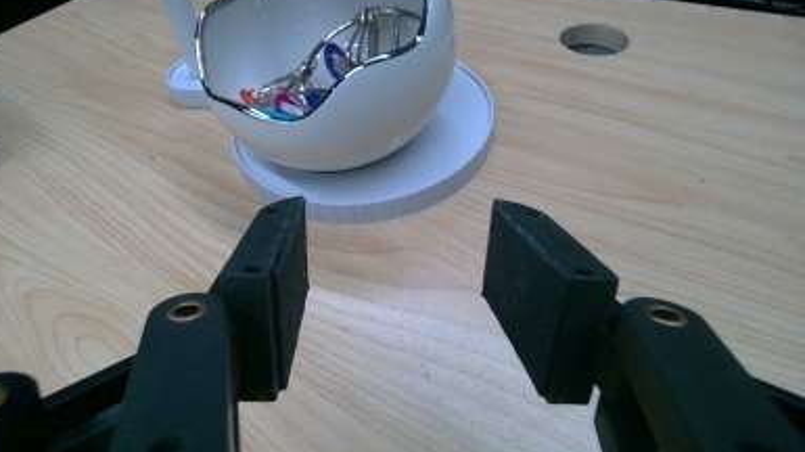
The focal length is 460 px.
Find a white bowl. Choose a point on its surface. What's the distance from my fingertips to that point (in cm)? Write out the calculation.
Where the fingertips would meet: pixel (396, 246), depth ~ 11.2 cm
White bowl: pixel (268, 24), depth ~ 27.7 cm
Ahead = object depth - fingertip depth = 27.7 - 11.2 = 16.5 cm
Right of the fingertips ~ -6.5 cm
Down from the fingertips ~ -12.6 cm
Distance = sqrt(ahead**2 + right**2 + down**2) = sqrt(16.5**2 + (-6.5)**2 + (-12.6)**2) = 21.8 cm
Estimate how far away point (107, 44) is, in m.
0.44
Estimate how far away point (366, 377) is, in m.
0.19
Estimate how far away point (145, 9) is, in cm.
48.4
